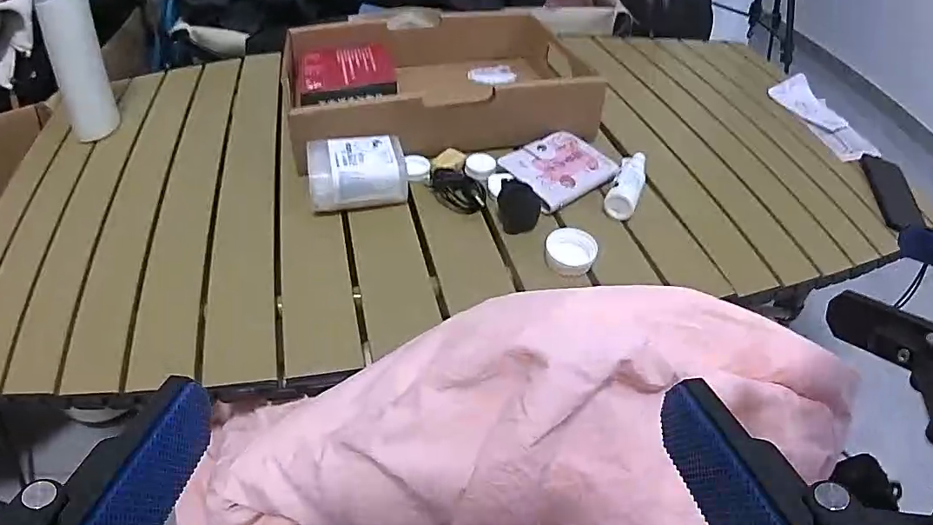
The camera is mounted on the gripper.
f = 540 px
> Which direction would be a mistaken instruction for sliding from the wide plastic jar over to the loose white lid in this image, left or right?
Left
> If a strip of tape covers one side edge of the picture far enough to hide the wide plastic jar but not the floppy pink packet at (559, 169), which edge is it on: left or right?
Left
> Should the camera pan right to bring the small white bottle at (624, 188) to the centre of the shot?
Yes
